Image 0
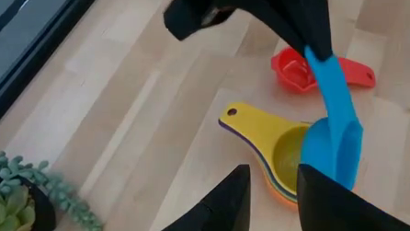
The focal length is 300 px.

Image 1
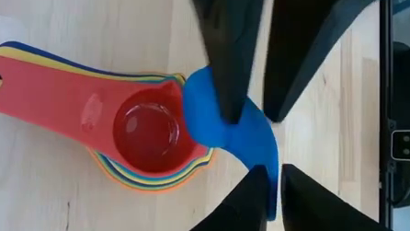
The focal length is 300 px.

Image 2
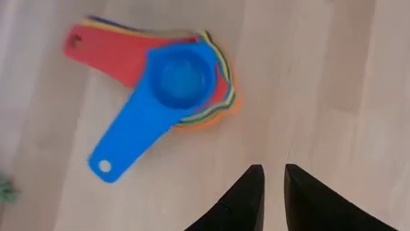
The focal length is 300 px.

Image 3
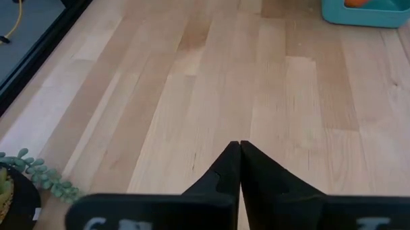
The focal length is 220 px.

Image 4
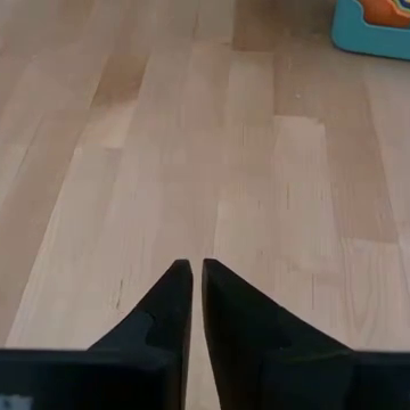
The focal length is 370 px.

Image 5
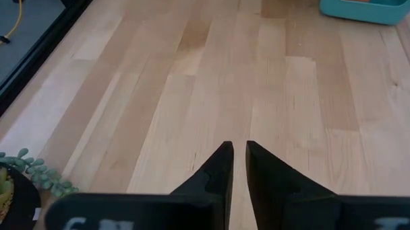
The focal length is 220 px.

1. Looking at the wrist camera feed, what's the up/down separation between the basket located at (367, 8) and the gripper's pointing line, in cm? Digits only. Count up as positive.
9.3
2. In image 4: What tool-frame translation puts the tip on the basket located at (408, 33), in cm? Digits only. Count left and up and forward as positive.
-23.0, 9.4, 29.5
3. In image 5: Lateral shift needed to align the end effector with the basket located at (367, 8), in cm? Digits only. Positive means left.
-23.4
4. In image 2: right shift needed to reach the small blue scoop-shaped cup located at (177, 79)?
no
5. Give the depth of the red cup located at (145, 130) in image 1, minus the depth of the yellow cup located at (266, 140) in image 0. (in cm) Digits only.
-7.6
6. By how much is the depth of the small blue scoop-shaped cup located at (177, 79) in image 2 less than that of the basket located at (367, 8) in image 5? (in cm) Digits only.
11.4
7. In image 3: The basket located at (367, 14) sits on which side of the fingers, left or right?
right
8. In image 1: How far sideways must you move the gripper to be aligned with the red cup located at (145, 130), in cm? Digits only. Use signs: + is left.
8.0
